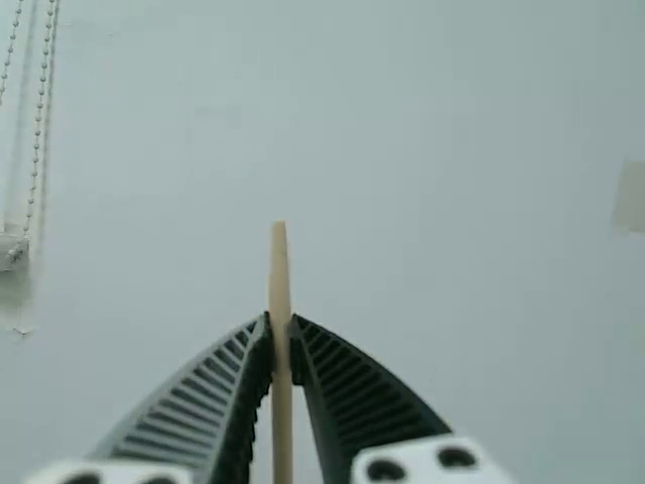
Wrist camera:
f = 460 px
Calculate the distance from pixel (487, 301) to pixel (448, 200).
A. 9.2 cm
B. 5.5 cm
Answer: A.
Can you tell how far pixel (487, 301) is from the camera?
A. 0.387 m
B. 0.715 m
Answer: A.
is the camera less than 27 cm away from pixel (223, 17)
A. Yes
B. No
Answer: B.
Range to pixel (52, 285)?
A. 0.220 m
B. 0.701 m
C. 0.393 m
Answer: C.
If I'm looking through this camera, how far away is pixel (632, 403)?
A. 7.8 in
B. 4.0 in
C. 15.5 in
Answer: C.
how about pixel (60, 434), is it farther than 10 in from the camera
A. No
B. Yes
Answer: B.
